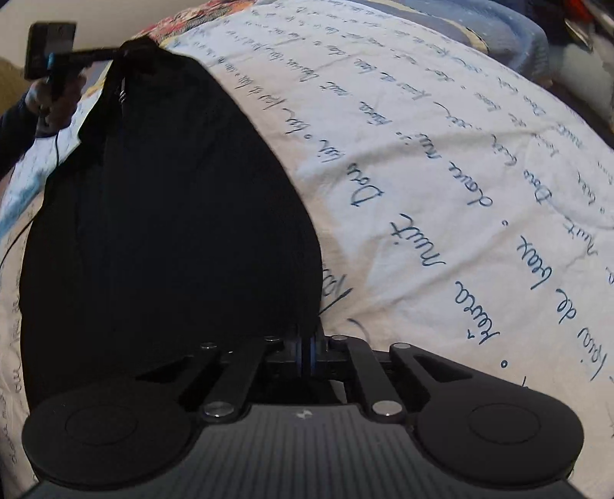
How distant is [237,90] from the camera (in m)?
0.306

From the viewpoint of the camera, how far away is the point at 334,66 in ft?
0.977

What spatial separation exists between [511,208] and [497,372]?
0.392 feet

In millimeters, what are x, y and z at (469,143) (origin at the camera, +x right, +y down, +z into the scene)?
(143, -100, 207)

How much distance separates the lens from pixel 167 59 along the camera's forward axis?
25.5 cm

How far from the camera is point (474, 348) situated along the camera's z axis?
137 millimetres

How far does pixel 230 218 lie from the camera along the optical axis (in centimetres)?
18.2

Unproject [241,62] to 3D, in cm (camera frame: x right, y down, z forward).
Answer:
(-9.6, -29.3, 35.3)

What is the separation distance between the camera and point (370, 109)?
24.4 centimetres

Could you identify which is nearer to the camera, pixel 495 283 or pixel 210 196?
pixel 495 283

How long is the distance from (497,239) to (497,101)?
0.192 meters

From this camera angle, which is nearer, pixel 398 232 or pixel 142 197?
pixel 398 232

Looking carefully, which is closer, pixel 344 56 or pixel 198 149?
pixel 198 149

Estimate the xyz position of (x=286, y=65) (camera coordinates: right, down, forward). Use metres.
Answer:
(-0.025, -0.256, 0.320)

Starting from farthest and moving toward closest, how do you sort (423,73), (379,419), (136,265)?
(423,73)
(136,265)
(379,419)

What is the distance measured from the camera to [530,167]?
0.185 m

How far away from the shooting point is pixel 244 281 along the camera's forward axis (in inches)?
6.27

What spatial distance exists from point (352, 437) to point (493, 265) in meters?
0.159

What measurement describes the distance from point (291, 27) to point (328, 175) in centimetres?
41.7

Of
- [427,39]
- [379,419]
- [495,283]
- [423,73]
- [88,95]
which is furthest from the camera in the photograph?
[88,95]

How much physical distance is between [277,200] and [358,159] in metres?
0.077

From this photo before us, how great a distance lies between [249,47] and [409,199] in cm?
40.4

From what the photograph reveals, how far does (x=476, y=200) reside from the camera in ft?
0.591
